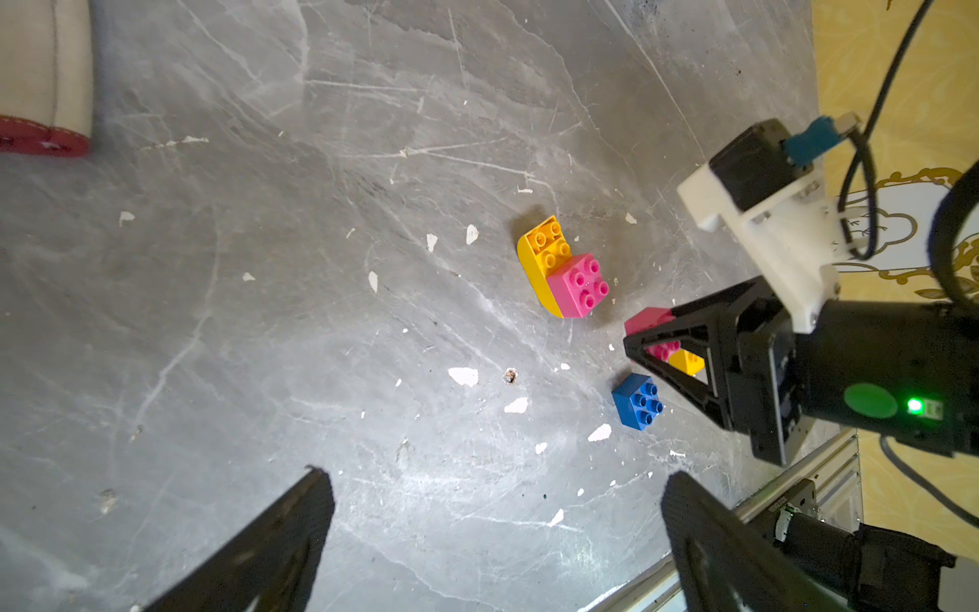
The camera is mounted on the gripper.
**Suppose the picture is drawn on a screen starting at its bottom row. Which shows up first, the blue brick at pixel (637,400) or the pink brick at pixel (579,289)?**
The blue brick

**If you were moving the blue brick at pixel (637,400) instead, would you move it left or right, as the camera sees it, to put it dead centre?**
Left

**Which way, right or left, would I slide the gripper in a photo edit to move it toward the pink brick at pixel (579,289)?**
Right

